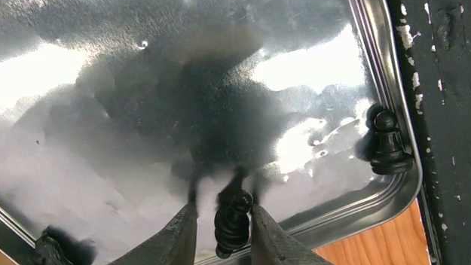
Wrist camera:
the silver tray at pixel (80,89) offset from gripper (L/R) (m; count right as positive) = -0.06
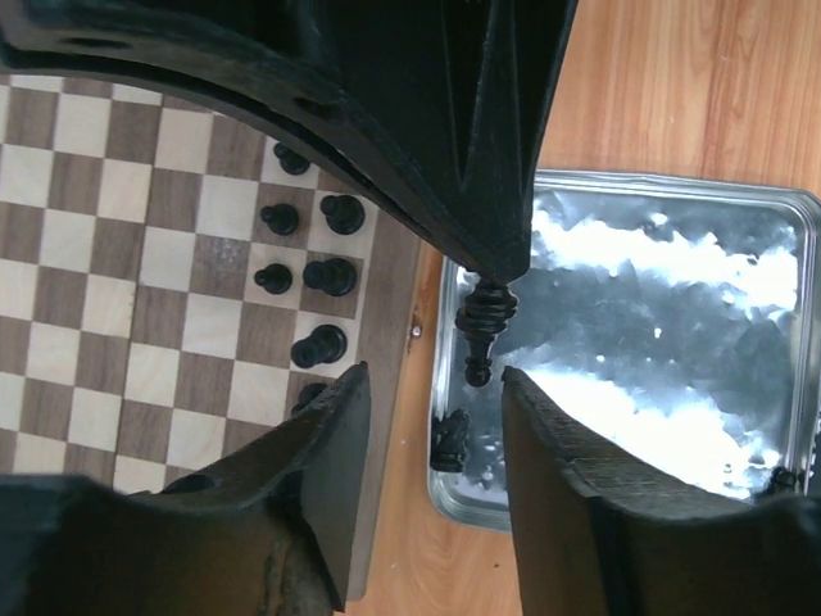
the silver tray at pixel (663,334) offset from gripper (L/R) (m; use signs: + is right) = 0.11
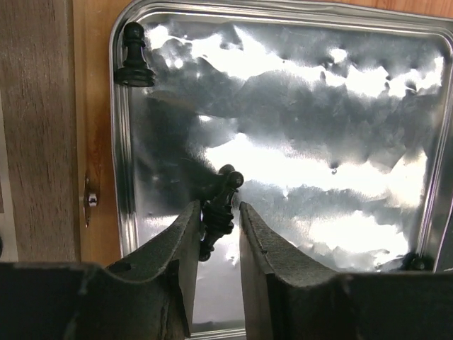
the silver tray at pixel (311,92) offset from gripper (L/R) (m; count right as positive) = 0.05
